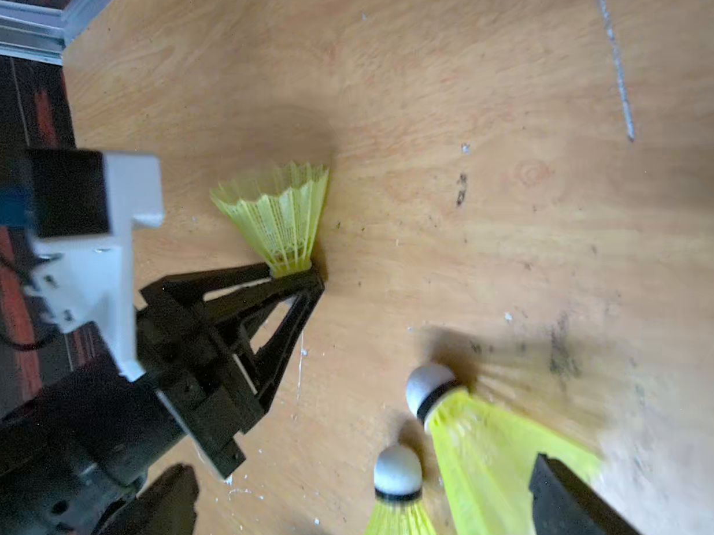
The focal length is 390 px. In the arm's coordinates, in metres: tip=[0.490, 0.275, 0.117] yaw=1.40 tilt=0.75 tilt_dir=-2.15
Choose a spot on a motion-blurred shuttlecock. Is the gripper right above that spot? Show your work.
Motion-blurred shuttlecock: pixel (272, 204)
Spot straight below the gripper: (504, 352)
Gap right in the image: about -0.118 m
Gap up in the image: about 0.058 m
Image right, in the arm's axes = (cos(yaw), sin(yaw)) = (cos(1.40), sin(1.40)) = (0.170, 0.985)
Image up, in the arm's axes = (-sin(yaw), cos(yaw)) = (-0.985, 0.170)
Move = gap right * image right + gap up * image up = -0.118 * (0.170, 0.985) + 0.058 * (-0.985, 0.170) = (-0.077, -0.106) m
Goal = tip + move = (0.490, 0.275) + (-0.077, -0.106) = (0.413, 0.169) m
Length of the move = sqrt((-0.077)^2 + (-0.106)^2) = 0.131 m
Lined up (within 0.02 m)? 0.131 >= 0.02, so no
